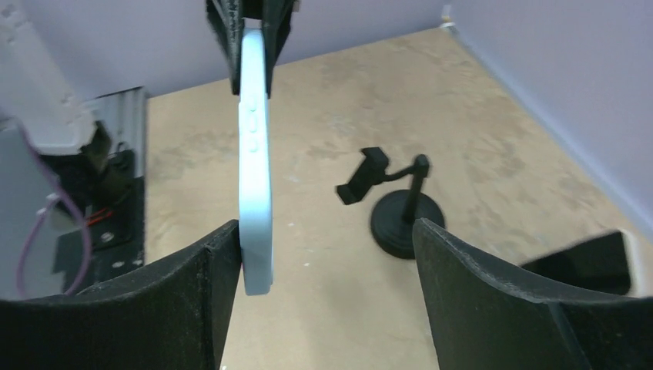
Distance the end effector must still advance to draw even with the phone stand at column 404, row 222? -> The phone stand at column 404, row 222 is 18.7 cm ahead.
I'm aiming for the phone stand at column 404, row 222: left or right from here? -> Right, as far as I can tell.
